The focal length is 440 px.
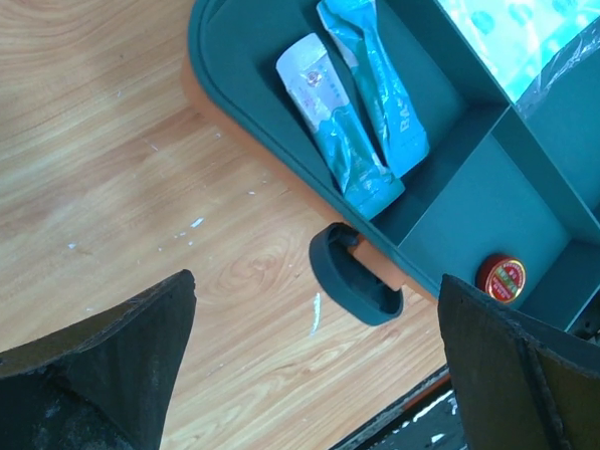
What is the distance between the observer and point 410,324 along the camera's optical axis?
1.108ft

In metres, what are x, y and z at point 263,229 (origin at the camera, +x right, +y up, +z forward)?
(-0.023, -0.003, 0.283)

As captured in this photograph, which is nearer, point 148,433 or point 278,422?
point 148,433

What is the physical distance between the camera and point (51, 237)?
0.246 meters

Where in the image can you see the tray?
(527, 179)

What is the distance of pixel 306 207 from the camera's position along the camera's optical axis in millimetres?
289

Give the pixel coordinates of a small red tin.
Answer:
(501, 278)

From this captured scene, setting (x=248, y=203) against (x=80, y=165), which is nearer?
(x=80, y=165)

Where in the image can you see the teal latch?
[354,279]

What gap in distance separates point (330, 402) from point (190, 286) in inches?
8.91

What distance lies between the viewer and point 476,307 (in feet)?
0.366

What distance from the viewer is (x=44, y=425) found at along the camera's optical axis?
0.068 metres

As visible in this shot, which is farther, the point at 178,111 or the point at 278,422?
the point at 278,422

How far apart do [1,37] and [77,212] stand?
0.092 m

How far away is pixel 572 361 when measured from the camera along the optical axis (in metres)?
0.075

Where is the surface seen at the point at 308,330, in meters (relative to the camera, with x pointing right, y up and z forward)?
(0.006, -0.076, 0.310)

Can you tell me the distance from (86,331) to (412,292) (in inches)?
10.81

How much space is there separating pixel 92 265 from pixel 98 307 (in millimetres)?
27

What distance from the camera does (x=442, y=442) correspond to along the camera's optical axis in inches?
14.90

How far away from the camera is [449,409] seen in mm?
373
